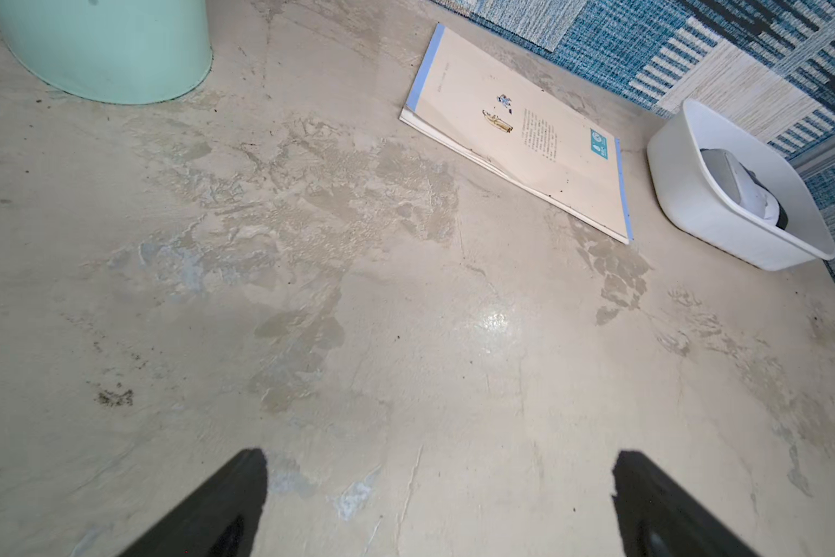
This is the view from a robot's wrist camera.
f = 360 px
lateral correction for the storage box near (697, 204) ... right
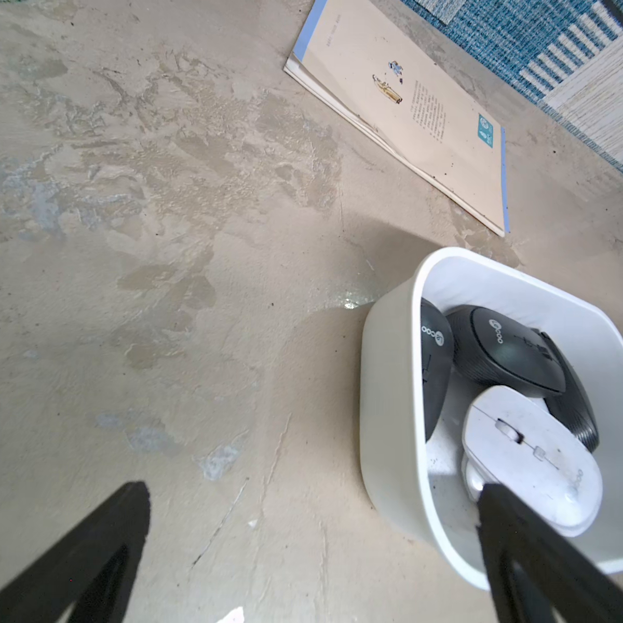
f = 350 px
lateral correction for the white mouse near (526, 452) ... right
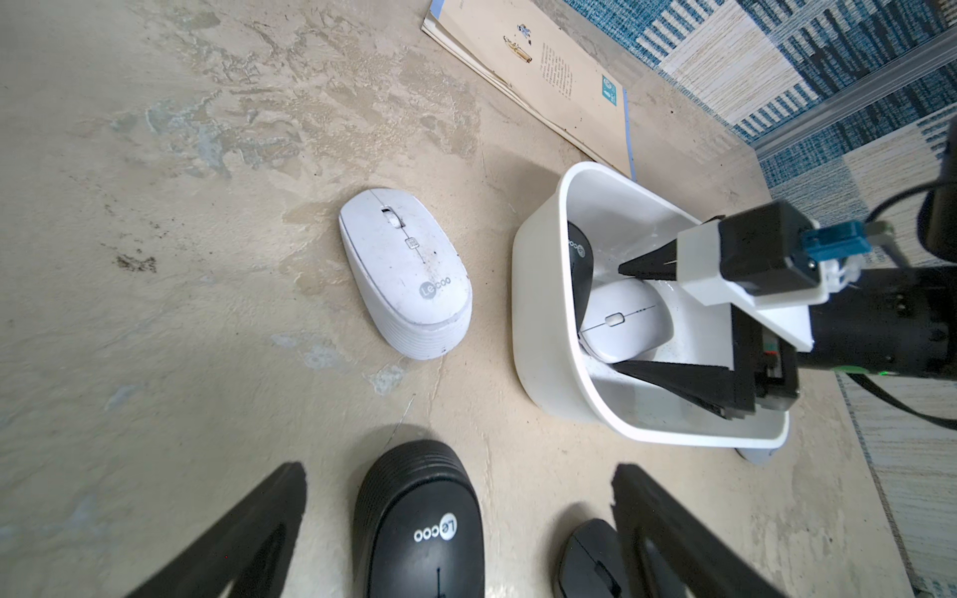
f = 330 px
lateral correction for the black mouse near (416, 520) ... left
